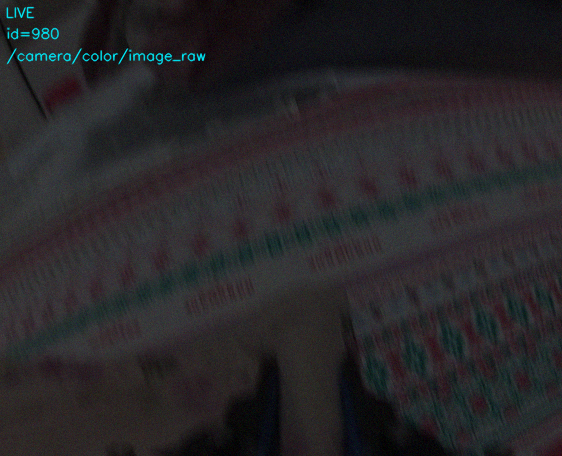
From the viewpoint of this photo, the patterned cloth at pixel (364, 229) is 18.2 cm away.
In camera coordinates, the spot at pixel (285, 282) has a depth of 16.8 cm.
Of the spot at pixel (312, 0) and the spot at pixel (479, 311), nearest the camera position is the spot at pixel (479, 311).
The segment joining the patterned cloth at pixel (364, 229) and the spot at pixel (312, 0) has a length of 26.2 cm.
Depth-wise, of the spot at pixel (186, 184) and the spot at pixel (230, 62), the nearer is the spot at pixel (186, 184).
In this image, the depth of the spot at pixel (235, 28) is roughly 28.2 cm.
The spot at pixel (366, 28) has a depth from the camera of 29.8 cm.
